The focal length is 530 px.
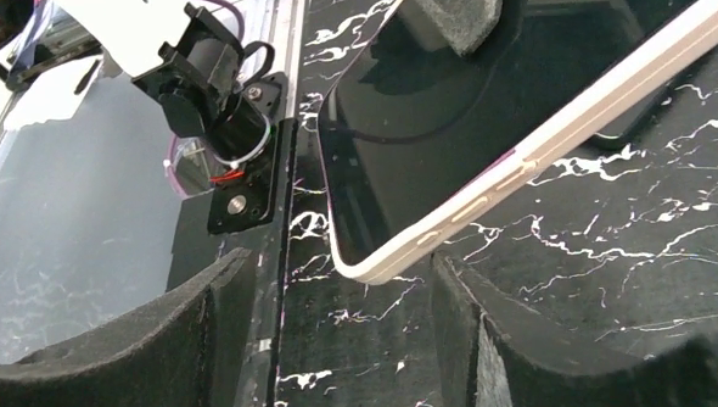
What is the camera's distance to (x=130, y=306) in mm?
495

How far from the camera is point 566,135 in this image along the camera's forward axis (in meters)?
0.102

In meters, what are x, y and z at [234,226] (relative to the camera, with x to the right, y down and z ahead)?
(-0.115, 0.021, 0.492)

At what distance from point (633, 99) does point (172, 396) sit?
3.78 inches

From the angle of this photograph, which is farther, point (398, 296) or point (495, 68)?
point (398, 296)

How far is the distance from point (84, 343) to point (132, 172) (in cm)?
58.4

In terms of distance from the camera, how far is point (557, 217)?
36.3 cm

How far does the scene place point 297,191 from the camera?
1.590ft

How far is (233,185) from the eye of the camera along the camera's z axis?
52.2cm

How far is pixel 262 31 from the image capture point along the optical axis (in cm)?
66.8

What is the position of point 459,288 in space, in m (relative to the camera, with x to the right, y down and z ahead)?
(0.021, 0.017, 0.108)

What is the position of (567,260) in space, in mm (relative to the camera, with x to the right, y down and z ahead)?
(137, 37, 344)

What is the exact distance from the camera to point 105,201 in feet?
2.006

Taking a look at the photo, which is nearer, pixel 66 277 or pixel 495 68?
pixel 495 68

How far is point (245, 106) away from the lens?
0.498 metres

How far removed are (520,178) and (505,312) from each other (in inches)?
1.23

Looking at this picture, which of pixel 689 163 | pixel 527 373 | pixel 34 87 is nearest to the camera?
pixel 527 373

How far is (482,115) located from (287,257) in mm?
347

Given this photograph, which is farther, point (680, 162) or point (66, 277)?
point (66, 277)

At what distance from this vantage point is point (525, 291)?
1.134 ft

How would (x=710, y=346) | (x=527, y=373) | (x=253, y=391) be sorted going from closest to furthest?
(x=710, y=346), (x=527, y=373), (x=253, y=391)

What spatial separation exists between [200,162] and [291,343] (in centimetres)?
25.2

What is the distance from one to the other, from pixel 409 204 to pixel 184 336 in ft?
0.209
